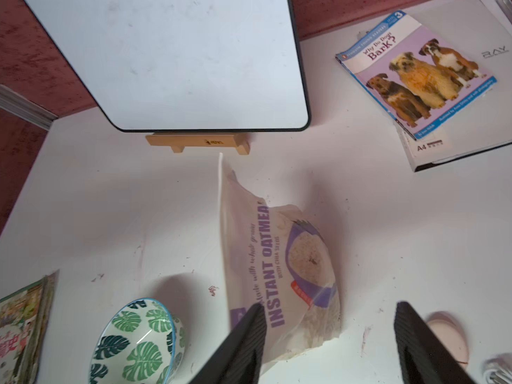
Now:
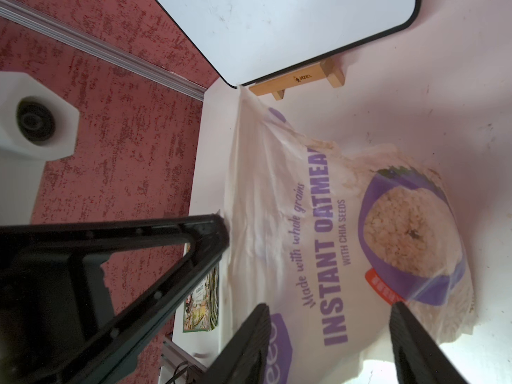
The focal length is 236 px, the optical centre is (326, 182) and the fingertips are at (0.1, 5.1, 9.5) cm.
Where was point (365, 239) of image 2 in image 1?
[289, 262]
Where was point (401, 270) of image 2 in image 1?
[309, 281]
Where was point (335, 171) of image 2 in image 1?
[273, 217]
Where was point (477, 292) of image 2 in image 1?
[341, 307]
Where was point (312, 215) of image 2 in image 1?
[261, 245]
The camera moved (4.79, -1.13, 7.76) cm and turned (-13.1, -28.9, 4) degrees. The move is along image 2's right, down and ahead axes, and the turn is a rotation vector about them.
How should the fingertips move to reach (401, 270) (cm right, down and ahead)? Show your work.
Same point in image 1: (309, 281)
Lens distortion: small, but non-square pixels can throw off triangulation
Depth ≈ 12.9 cm
Right of the camera ≈ 4.1 cm
Down from the camera ≈ 4.5 cm
From the fingertips = (right, down, depth) − fingertips = (4.1, 4.5, 12.9) − (0.1, 5.1, 9.5) = (4.0, -0.6, 3.4) cm
Would the fingertips close on that exact spot? no
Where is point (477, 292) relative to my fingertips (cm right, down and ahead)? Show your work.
Same point in image 1: (341, 307)
Lens distortion: small, but non-square pixels can throw off triangulation
Depth ≈ 20.7 cm
Right of the camera ≈ 13.3 cm
Down from the camera ≈ 9.0 cm
From the fingertips = (right, down, depth) − fingertips = (13.3, 9.0, 20.7) − (0.1, 5.1, 9.5) = (13.2, 3.9, 11.2) cm
Would the fingertips close on that exact spot? no
